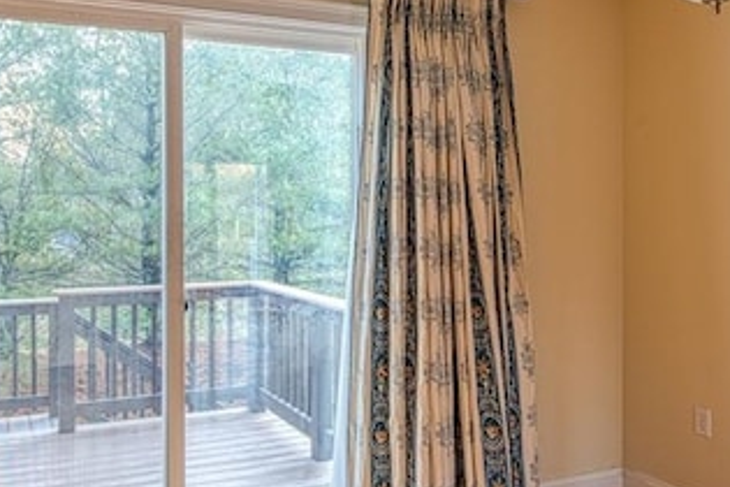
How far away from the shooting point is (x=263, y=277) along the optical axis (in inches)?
117

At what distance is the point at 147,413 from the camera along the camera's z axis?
9.22ft

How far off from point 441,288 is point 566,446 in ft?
3.85

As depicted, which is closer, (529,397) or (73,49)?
(73,49)

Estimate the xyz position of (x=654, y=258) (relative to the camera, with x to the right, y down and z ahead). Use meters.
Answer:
(1.30, 0.06, 3.46)

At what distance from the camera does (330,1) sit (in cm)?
294

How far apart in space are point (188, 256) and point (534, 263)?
4.96 ft

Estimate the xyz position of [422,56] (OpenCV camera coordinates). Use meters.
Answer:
(0.22, -0.72, 2.92)

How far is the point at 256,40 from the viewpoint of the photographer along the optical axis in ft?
9.54

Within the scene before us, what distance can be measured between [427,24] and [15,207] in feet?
5.35

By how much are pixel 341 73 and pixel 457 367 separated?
1.25 m

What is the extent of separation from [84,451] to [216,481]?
0.51 meters

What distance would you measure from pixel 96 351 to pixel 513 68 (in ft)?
6.68

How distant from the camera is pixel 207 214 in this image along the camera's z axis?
9.36 ft

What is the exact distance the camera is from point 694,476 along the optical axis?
10.9ft

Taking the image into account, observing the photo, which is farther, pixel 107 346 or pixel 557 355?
pixel 557 355

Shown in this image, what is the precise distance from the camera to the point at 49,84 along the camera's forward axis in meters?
2.62

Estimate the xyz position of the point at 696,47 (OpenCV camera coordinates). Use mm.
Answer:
(1397, -827, 3206)

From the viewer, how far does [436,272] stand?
2.90 m

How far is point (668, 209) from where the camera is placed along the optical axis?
11.1 feet
